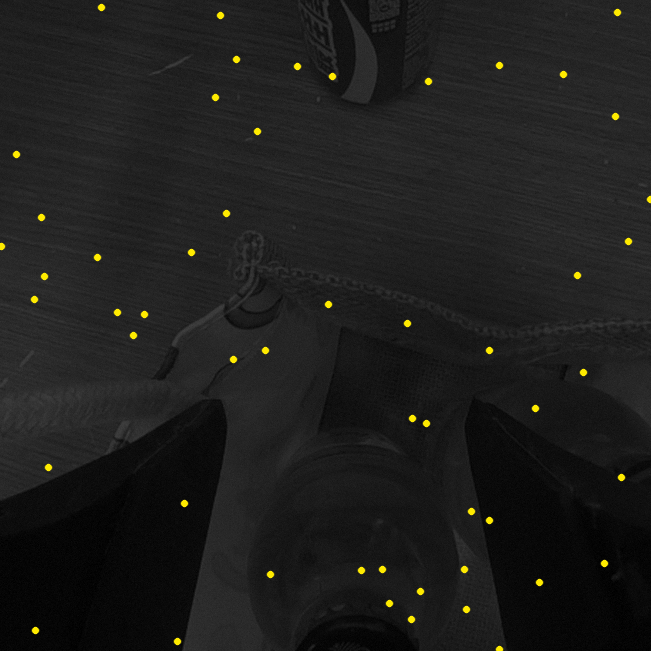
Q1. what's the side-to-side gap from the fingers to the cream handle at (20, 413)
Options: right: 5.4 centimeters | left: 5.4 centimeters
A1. left: 5.4 centimeters

